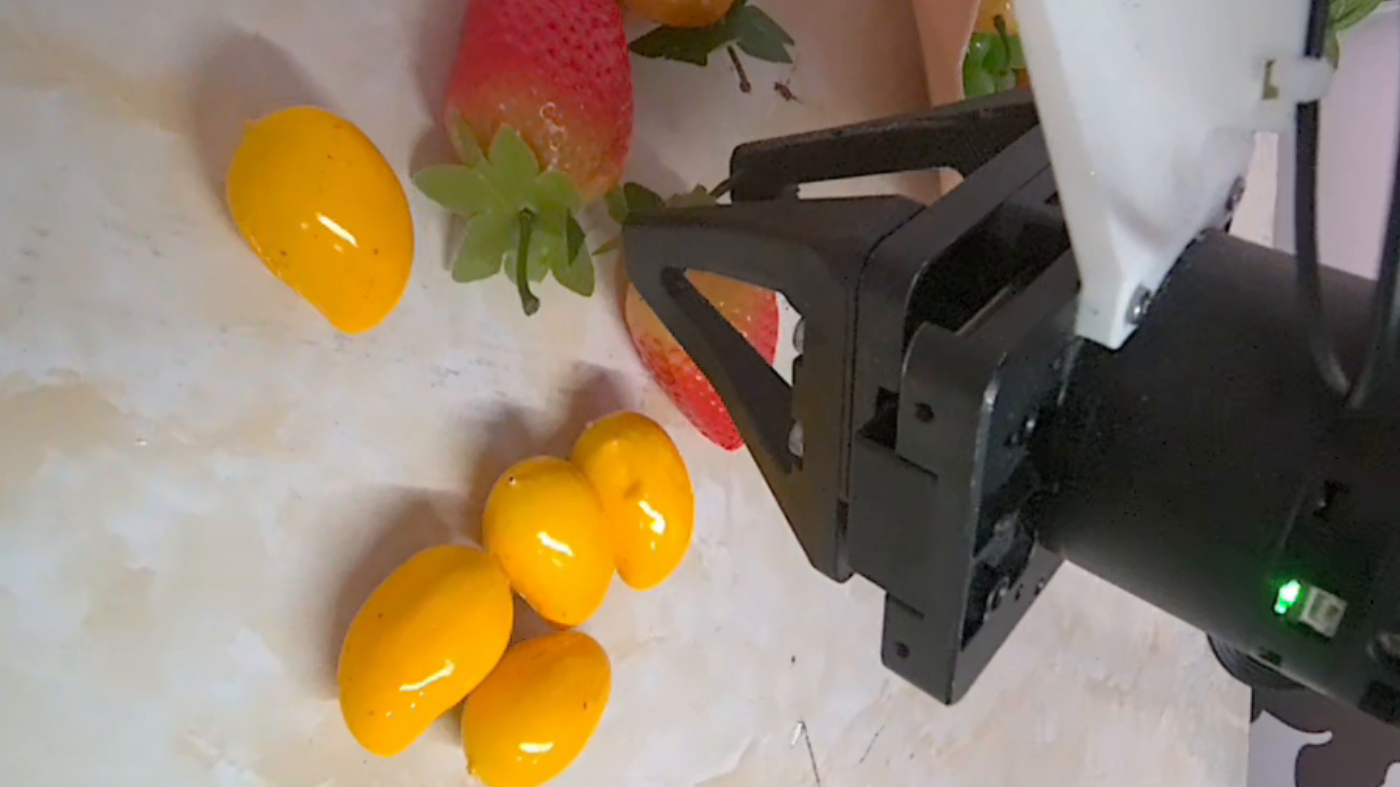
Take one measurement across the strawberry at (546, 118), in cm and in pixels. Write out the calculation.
Actual size ≈ 3.9 cm
Opposite edges: (444, 93), (629, 139)
Size in pixels = √((629 - 444)² + (139 - 93)²) = 191 px
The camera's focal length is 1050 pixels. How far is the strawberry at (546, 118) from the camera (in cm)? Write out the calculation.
Distance from the camera = focal length × actual size / size in pixels = 1050 × 3.9 / 191 = 21.4 cm
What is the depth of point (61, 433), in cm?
16.4
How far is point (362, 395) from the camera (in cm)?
20.5
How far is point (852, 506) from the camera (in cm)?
16.4
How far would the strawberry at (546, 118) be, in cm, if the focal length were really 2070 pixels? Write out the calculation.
Distance from the camera = focal length × actual size / size in pixels = 2070 × 3.9 / 191 = 42.3 cm
